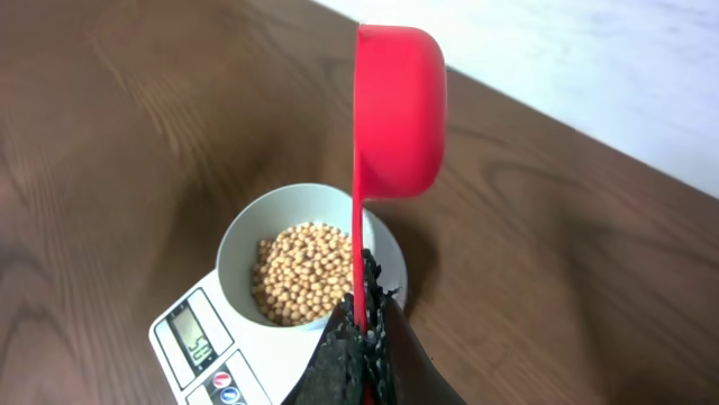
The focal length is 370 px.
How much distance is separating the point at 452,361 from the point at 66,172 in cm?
53.5

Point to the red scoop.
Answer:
(396,113)

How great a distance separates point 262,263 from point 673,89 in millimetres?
379

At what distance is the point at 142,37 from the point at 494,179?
2.236 feet

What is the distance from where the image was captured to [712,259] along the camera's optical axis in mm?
304

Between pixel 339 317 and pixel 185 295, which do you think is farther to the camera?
pixel 185 295

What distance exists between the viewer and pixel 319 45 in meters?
0.575

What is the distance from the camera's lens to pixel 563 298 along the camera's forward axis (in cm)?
30.3

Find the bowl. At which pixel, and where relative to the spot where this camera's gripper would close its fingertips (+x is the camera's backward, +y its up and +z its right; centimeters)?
[294, 268], offset (-19.9, -2.0, -4.9)

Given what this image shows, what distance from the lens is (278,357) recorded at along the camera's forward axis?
0.286 metres

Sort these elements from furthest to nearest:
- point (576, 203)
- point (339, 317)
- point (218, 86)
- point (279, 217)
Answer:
point (218, 86) → point (576, 203) → point (279, 217) → point (339, 317)

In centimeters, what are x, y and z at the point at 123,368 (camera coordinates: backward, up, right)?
(-32.5, -15.1, -21.0)

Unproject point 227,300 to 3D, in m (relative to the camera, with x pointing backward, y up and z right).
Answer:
(-0.254, -0.070, -0.090)

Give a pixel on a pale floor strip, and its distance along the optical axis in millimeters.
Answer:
(607, 68), 335 millimeters

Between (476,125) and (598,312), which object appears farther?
(476,125)

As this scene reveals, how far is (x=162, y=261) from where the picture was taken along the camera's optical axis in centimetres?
38.4

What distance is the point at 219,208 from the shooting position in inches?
16.26

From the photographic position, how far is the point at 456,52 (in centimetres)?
46.7

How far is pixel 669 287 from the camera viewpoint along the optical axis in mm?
296

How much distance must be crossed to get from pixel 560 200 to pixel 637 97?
0.113 metres
